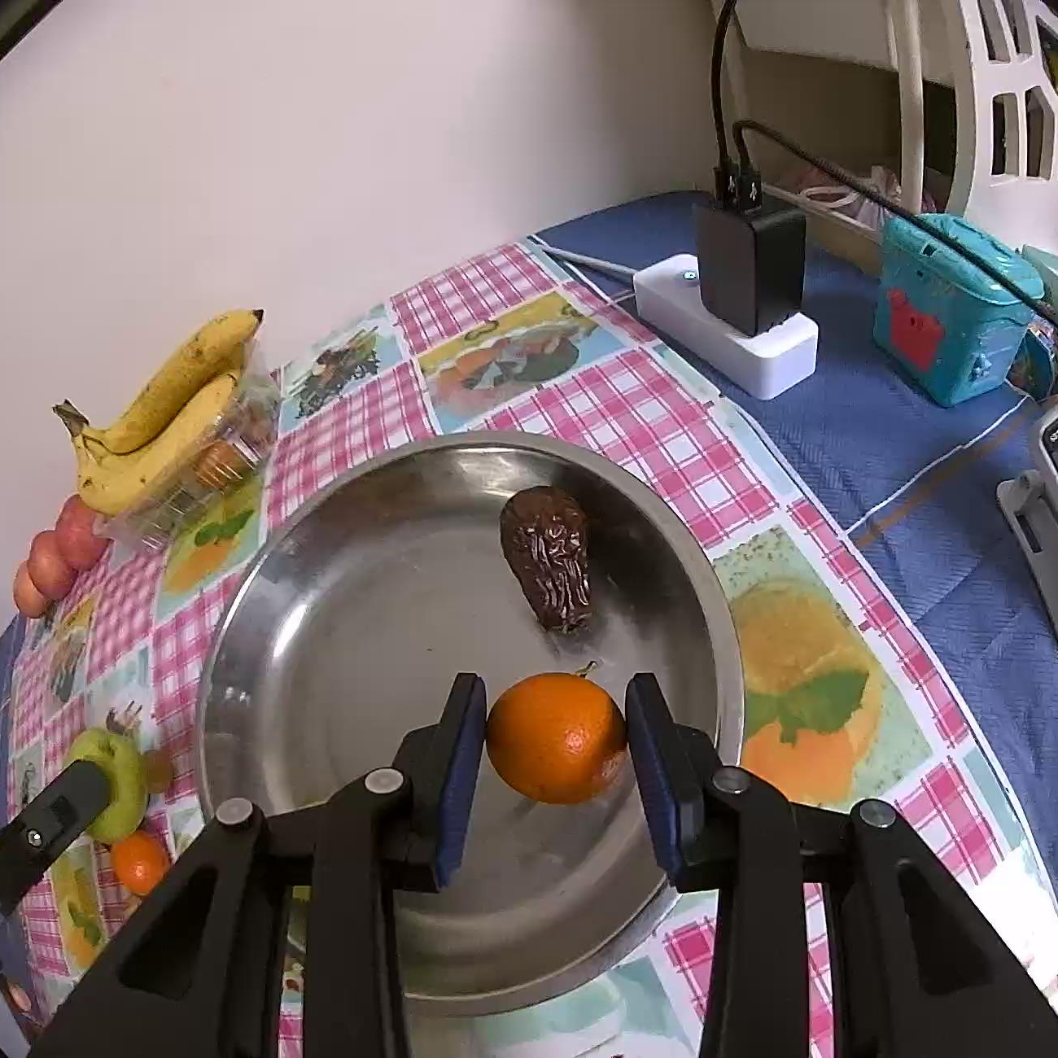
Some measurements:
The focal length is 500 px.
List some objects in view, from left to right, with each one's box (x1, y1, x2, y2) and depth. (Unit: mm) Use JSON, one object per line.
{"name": "yellow banana", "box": [83, 309, 264, 454], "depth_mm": 282}
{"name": "clear plastic container", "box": [104, 371, 281, 551], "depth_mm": 310}
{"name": "metal bowl", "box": [196, 432, 743, 1015], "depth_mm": 226}
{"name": "brown dried date", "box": [500, 486, 590, 632], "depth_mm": 184}
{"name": "white power strip", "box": [633, 254, 818, 400], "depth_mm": 217}
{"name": "black power adapter", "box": [694, 195, 807, 337], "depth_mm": 184}

